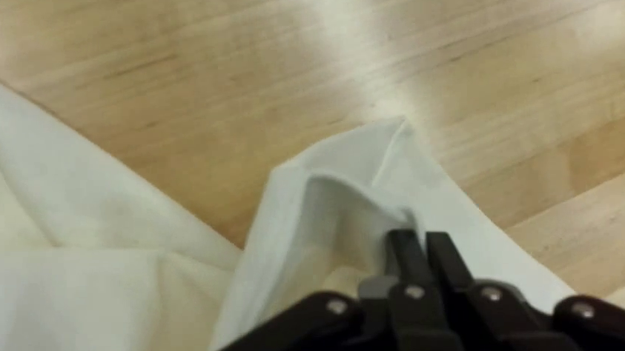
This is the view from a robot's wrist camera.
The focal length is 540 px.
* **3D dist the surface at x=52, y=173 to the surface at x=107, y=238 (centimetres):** 2.9
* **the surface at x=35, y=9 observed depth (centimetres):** 19.1
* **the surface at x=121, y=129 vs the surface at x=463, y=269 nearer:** surface at x=463, y=269
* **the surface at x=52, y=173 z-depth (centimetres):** 18.9
